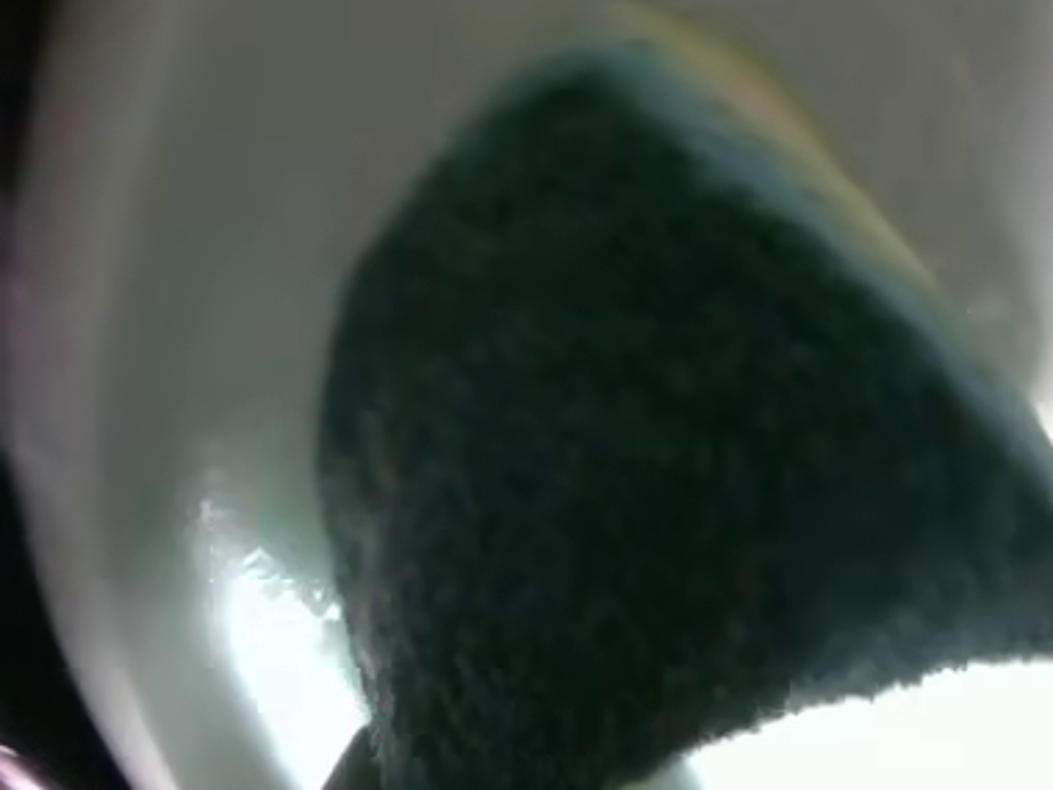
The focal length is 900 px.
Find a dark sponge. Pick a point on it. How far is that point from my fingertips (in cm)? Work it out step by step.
Where the fingertips would meet: pixel (435, 777), depth ≈ 9.5 cm
Dark sponge: pixel (658, 458), depth ≈ 8.8 cm
Forward = object depth - fingertip depth = 8.8 - 9.5 = -0.7 cm
Right of the fingertips ≈ 2.2 cm
Down from the fingertips ≈ -3.4 cm
Distance = √(forward² + right² + down²) = √((-0.7)² + 2.2² + (-3.4)²) = 4.1 cm
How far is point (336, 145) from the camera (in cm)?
8.8
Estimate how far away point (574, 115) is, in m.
0.09
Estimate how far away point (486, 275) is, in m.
0.09
